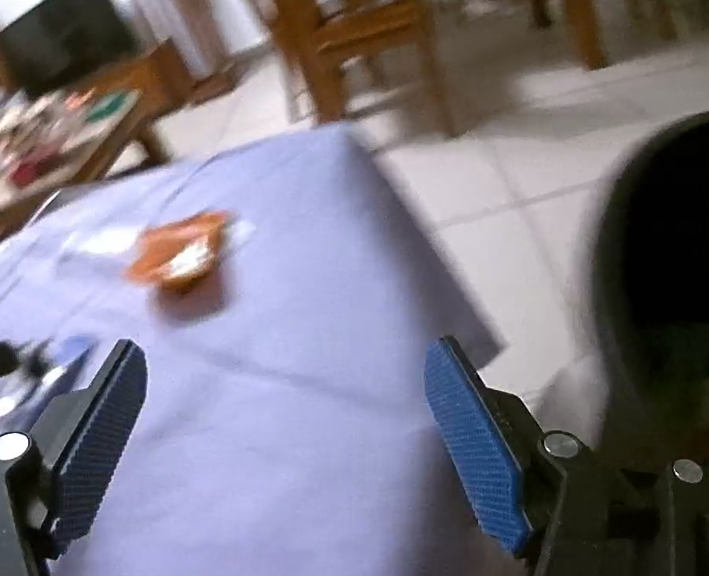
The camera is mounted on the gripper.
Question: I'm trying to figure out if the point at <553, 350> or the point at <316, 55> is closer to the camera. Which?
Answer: point at <553, 350>

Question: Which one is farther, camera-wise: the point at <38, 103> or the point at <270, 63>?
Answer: point at <270, 63>

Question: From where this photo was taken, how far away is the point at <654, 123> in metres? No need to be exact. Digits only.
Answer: 1.4

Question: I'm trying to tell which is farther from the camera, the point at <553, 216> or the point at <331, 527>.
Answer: point at <553, 216>

